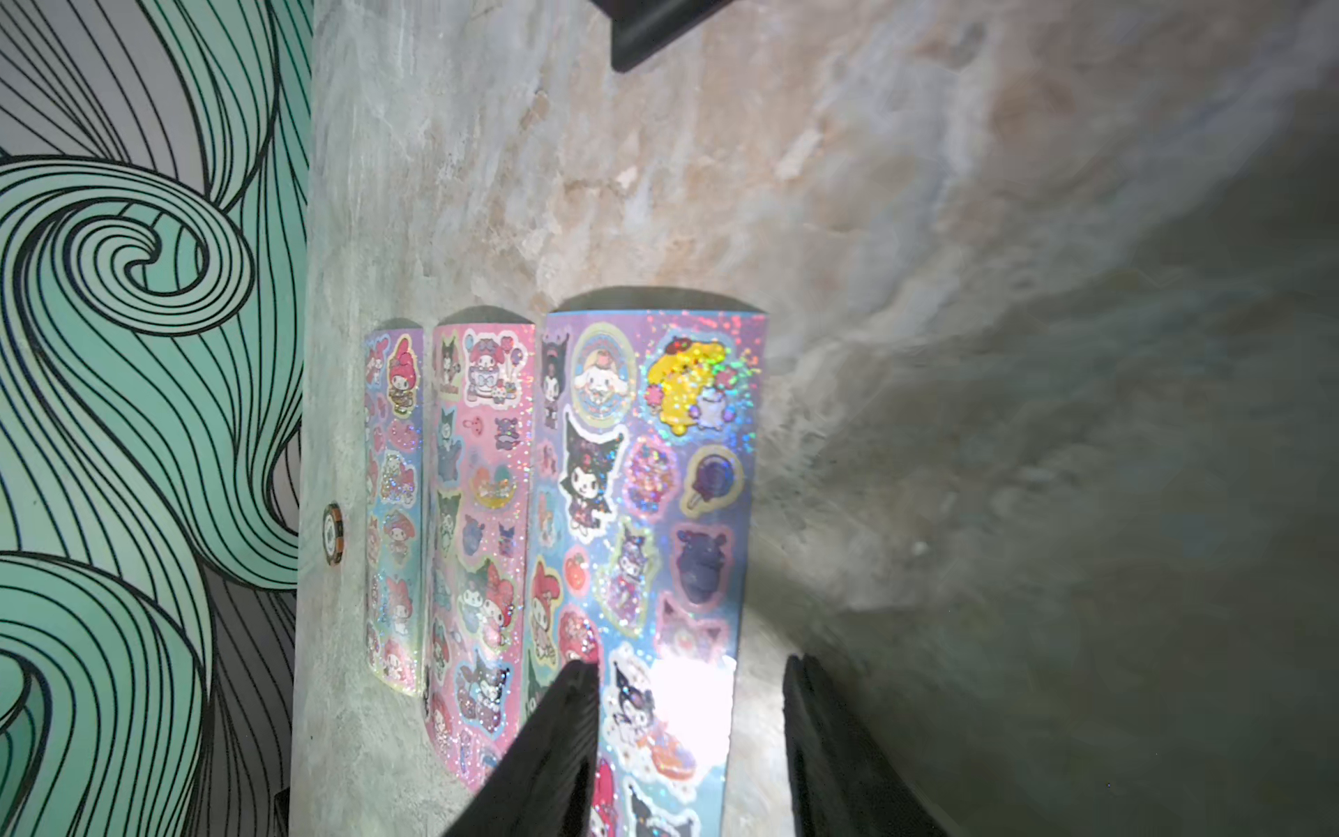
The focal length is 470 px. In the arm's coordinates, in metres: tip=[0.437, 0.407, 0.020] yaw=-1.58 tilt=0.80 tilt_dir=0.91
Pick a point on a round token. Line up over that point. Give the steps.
Round token: at (332, 527)
Where the gripper would land: (722, 656)
Error right in the picture: about -0.329 m
Error up in the picture: about -0.027 m (measured in the arm's xy plane; from this camera angle, the point appears above the landing spot)
Picture right, in the arm's axes = (cos(yaw), sin(yaw)) = (cos(-1.58), sin(-1.58)) = (-0.009, -1.000)
Picture up, in the arm's axes = (-sin(yaw), cos(yaw)) = (1.000, -0.009)
Move = error right * picture right + error up * picture up = -0.329 * (-0.009, -1.000) + (-0.027) * (1.000, -0.009) = (-0.024, 0.329) m
New position = tip + move = (0.437, 0.407) + (-0.024, 0.329) = (0.413, 0.736) m
Length of the move = sqrt((-0.024)^2 + 0.329^2) = 0.330 m
Already lined up (within 0.02 m)? 0.330 >= 0.02, so no
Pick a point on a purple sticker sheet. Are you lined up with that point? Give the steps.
Purple sticker sheet: at (392, 402)
Where the gripper would land: (722, 656)
Error right in the picture: about -0.189 m
Error up in the picture: about 0.052 m
Picture right, in the arm's axes = (cos(yaw), sin(yaw)) = (cos(-1.58), sin(-1.58)) = (-0.009, -1.000)
Picture up, in the arm's axes = (-sin(yaw), cos(yaw)) = (1.000, -0.009)
Move = error right * picture right + error up * picture up = -0.189 * (-0.009, -1.000) + 0.052 * (1.000, -0.009) = (0.054, 0.189) m
New position = tip + move = (0.437, 0.407) + (0.054, 0.189) = (0.491, 0.596) m
Length of the move = sqrt(0.054^2 + 0.189^2) = 0.197 m
Lined up (within 0.02 m)? 0.197 >= 0.02, so no
